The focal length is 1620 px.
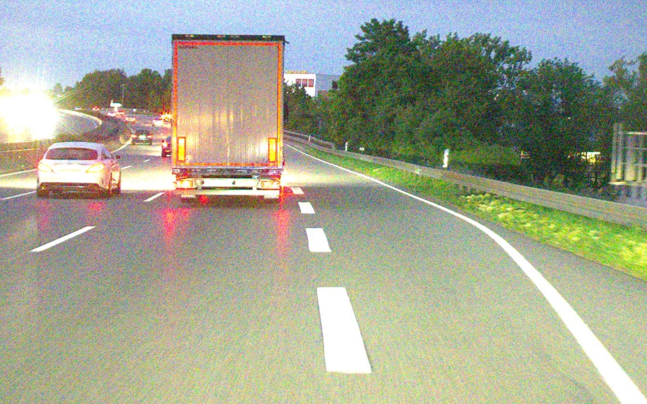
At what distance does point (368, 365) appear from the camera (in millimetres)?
11090

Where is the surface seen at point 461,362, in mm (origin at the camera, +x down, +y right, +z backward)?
(1102, 955, -11173)

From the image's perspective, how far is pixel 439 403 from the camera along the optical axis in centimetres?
961

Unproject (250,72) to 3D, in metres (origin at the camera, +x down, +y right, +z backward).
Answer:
(-2.82, -1.61, -35.59)

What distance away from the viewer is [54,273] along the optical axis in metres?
18.2

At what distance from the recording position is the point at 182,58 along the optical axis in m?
35.2

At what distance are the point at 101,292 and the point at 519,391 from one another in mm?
7057

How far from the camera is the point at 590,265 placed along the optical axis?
20127 millimetres

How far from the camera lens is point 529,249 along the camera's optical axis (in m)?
23.2

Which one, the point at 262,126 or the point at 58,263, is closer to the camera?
the point at 58,263

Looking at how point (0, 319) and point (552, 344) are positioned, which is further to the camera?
point (0, 319)

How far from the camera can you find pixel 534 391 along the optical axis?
9.99 metres

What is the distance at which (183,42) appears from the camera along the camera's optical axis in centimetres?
3514

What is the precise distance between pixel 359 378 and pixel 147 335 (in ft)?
8.98

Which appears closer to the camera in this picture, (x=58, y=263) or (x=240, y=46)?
(x=58, y=263)

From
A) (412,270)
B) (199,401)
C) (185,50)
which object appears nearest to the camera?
(199,401)

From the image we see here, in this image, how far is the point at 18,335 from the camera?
12596 millimetres

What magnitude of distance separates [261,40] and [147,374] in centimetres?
2524

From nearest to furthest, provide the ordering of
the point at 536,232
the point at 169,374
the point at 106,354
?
the point at 169,374 → the point at 106,354 → the point at 536,232

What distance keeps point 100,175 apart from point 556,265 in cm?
2092

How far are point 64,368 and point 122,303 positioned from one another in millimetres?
4268

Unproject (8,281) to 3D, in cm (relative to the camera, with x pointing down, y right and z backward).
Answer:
(84, -331, -1711)

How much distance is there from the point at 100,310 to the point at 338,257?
710cm
